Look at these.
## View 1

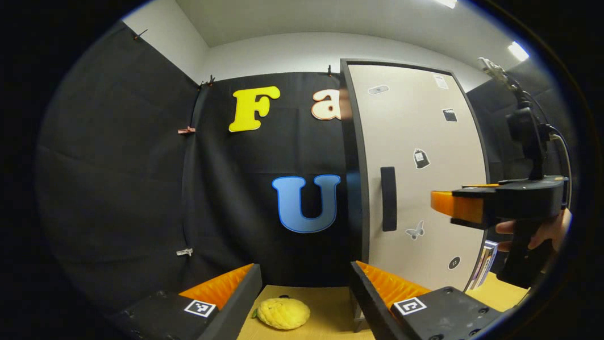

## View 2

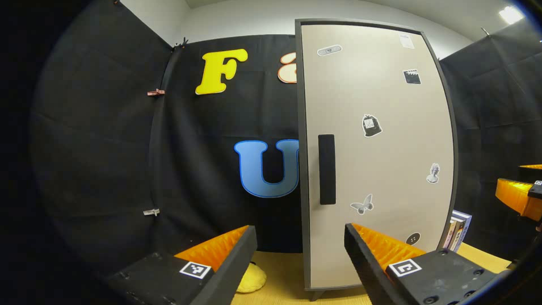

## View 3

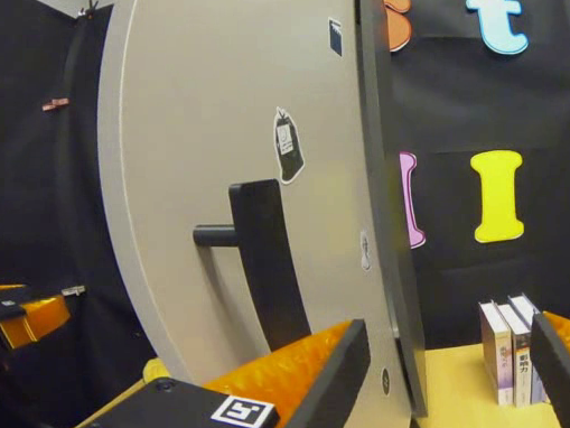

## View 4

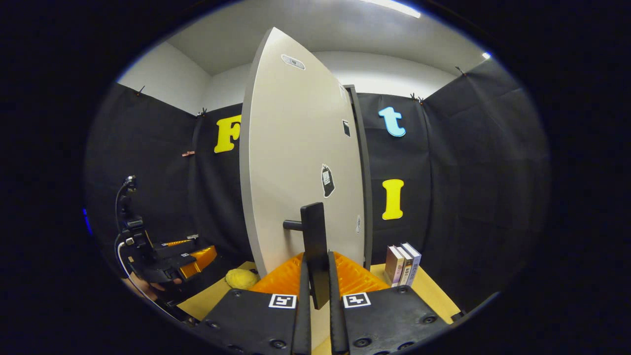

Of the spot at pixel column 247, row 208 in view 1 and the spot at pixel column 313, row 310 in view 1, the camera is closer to the spot at pixel column 313, row 310 in view 1.
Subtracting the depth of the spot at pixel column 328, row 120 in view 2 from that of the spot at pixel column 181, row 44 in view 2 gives 56.8 centimetres.
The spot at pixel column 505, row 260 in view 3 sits 91.0 centimetres from the camera.
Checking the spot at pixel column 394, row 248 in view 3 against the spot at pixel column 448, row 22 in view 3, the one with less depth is the spot at pixel column 394, row 248 in view 3.
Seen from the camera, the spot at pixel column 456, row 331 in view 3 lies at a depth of 98.8 centimetres.
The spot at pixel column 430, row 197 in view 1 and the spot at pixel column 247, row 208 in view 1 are 76.5 centimetres apart.
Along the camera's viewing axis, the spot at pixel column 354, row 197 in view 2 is 32.7 centimetres out.
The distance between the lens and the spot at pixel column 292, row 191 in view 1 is 84.0 centimetres.
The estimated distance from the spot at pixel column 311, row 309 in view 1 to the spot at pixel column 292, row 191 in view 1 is 61.9 centimetres.
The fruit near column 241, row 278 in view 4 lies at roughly 55.5 centimetres from the camera.
